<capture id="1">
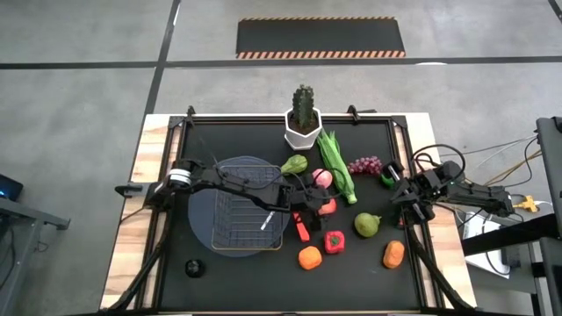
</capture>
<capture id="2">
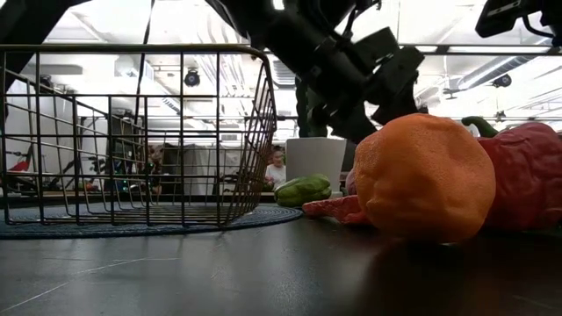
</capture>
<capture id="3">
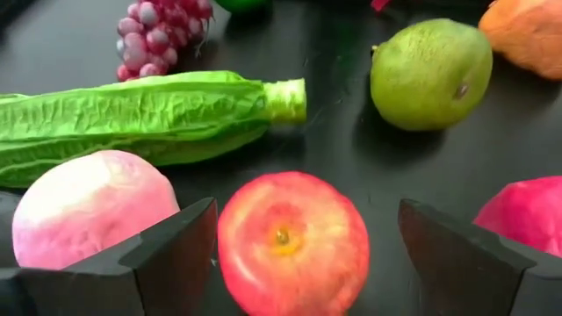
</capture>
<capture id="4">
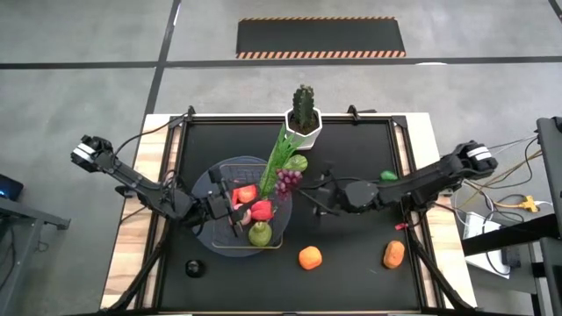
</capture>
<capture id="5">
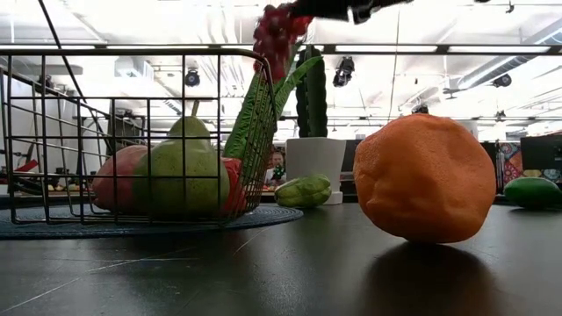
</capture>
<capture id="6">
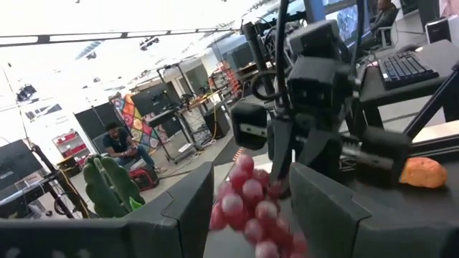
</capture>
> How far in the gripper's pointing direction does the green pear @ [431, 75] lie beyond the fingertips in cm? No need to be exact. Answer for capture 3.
Depth-wise, along the approach, the green pear @ [431, 75] lies in front of the fingers by 8 centimetres.
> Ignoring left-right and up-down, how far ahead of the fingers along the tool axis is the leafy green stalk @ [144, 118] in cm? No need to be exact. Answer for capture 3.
For the fingertips to be even with the leafy green stalk @ [144, 118], the arm must advance 8 centimetres.
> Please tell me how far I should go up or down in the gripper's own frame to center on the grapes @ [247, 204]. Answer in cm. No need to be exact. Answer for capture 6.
The up/down offset of the grapes @ [247, 204] from the tool axis, in the tool frame, is 7 centimetres down.
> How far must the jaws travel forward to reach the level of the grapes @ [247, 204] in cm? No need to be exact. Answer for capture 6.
For the fingertips to be even with the grapes @ [247, 204], the arm must advance 6 centimetres.
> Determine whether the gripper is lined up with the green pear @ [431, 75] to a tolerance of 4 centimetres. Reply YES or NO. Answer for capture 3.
NO
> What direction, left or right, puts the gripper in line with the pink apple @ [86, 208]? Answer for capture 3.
Relative to the end effector, the pink apple @ [86, 208] falls on the left.
